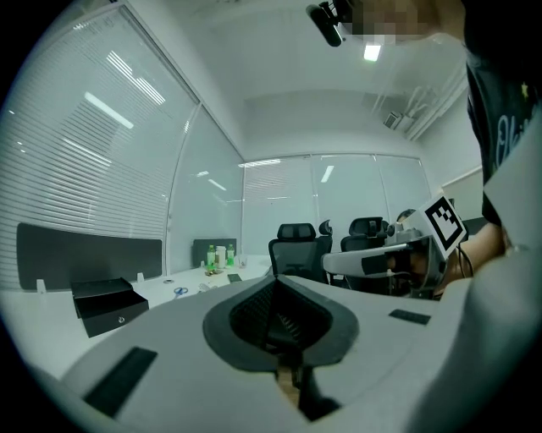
* **measured depth of the scissors at (179, 293):** 1.6 ft
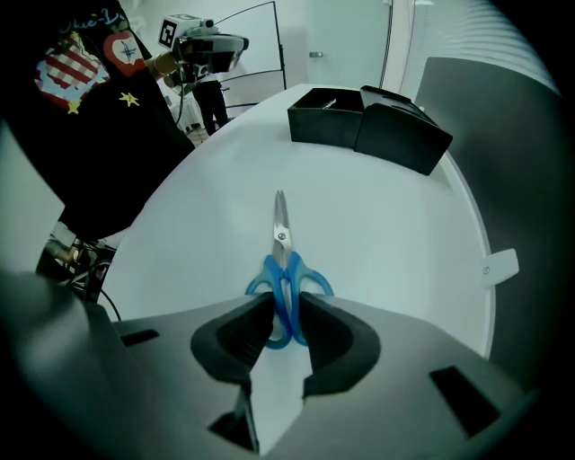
* **measured depth of the box at (328, 122):** 0.6 ft
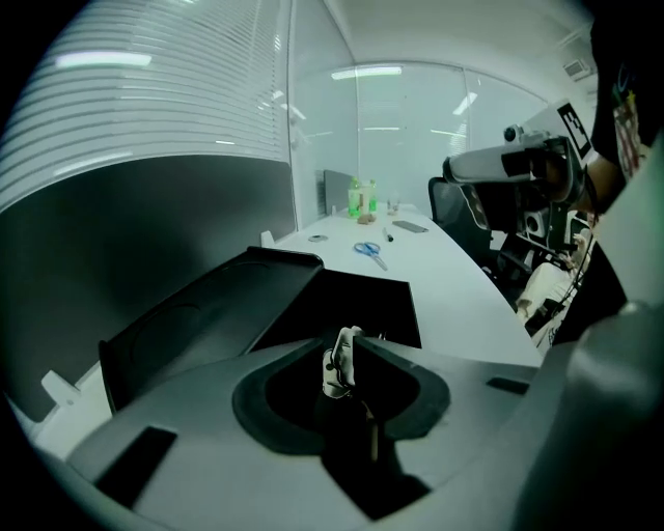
* **measured depth of pixel (375, 164):** 4.8 ft
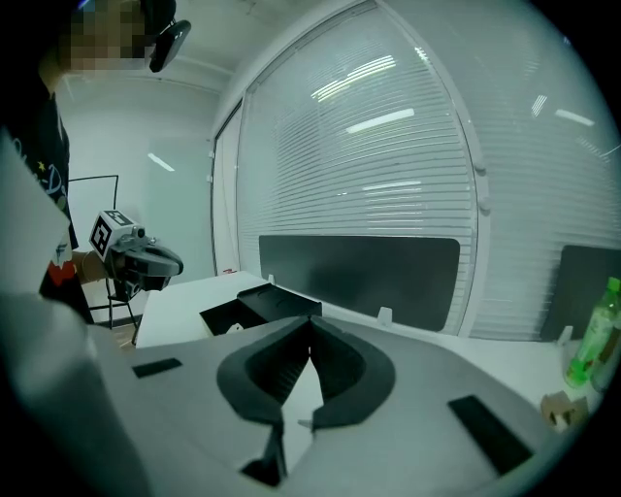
* **measured depth of the box at (254, 304):** 1.3 ft
